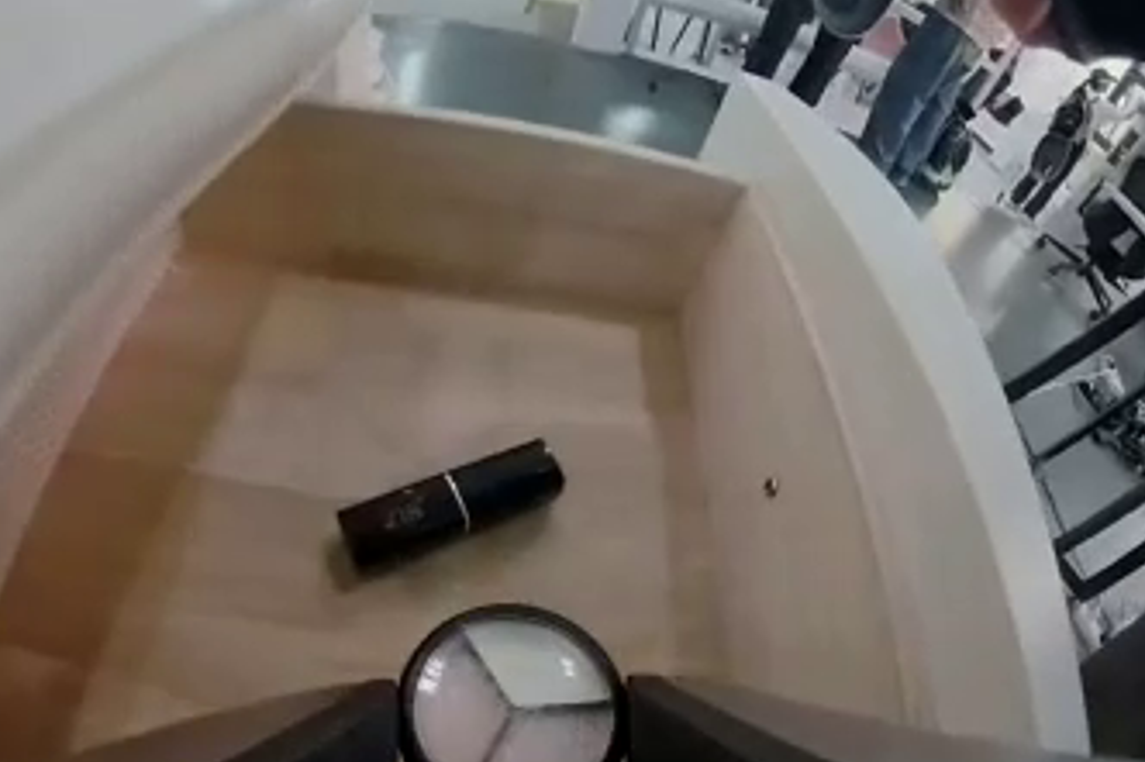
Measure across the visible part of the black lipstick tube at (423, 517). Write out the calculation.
True size ≈ 7.5 cm
Edges: (343, 546), (560, 469)
Apparent size = √((560 − 343)² + (546 − 469)²) = 230 px
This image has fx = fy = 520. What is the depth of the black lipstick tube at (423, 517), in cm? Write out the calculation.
Depth = focal length × true size ÷ apparent size = 520 × 7.5 ÷ 230 = 17.0 cm
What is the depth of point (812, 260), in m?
0.151
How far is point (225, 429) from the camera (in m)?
0.178
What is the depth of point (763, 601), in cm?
15.1
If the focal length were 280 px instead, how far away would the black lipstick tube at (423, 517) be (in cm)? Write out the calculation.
Depth = focal length × true size ÷ apparent size = 280 × 7.5 ÷ 230 = 9.1 cm
